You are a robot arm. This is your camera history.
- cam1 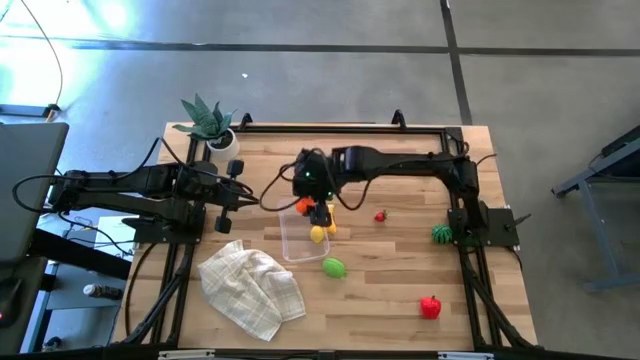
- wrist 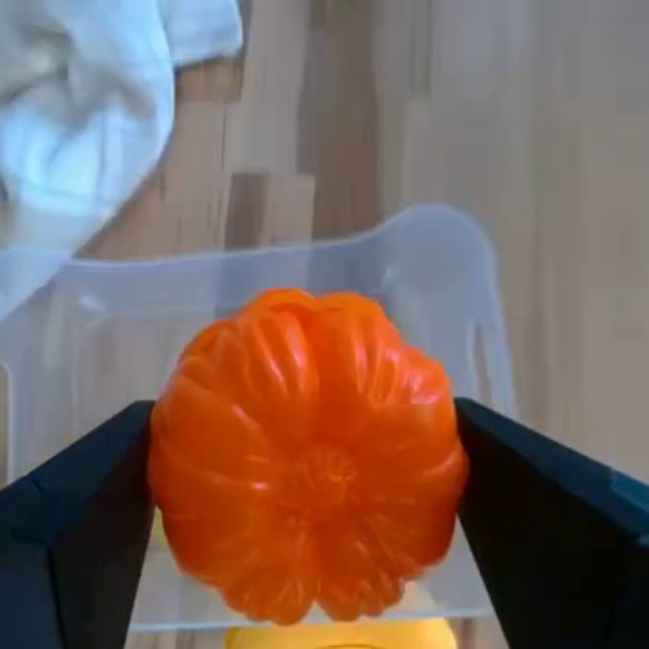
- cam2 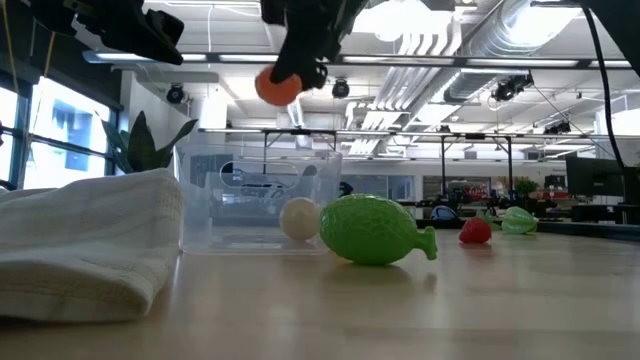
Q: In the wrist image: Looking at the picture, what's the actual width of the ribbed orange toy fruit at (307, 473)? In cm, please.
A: 4.9
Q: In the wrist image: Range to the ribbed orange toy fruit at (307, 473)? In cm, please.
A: 8.7
